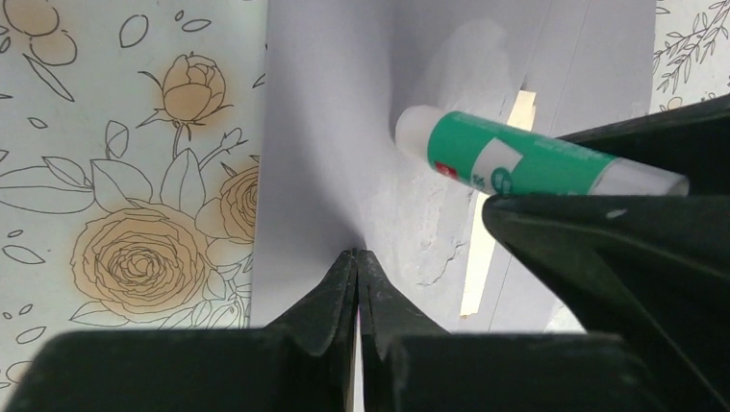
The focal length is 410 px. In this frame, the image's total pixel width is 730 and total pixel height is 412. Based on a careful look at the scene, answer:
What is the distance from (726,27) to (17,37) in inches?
9.77

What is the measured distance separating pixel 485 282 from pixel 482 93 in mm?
82

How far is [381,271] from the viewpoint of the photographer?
11.9 centimetres

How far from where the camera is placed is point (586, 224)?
2.97 inches

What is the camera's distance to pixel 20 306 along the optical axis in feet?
0.399

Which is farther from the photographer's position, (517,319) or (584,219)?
(517,319)

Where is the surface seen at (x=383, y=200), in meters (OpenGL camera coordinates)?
(0.007, 0.002, -0.148)

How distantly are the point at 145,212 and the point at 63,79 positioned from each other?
4.1 centimetres

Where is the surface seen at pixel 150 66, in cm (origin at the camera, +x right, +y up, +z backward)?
(-5.7, 3.7, -10.9)

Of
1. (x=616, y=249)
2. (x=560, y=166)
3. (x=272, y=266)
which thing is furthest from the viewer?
(x=272, y=266)

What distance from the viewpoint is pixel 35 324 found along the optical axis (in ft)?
0.409

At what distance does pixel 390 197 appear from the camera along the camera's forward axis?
14.8cm

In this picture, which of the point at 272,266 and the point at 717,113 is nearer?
the point at 717,113

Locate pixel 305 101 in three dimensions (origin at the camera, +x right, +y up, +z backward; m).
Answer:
(-0.018, 0.032, -0.126)

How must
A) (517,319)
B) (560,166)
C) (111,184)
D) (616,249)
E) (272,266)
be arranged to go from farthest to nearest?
(517,319)
(272,266)
(111,184)
(560,166)
(616,249)

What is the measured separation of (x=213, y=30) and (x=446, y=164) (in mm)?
74

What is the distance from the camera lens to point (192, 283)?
0.137m

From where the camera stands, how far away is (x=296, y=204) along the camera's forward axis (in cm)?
13.8

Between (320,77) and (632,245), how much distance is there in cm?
9.3

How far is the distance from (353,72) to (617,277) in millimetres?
90

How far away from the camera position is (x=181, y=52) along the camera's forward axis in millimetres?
110

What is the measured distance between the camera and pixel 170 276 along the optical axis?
13.3cm

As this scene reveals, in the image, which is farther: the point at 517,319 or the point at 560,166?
the point at 517,319
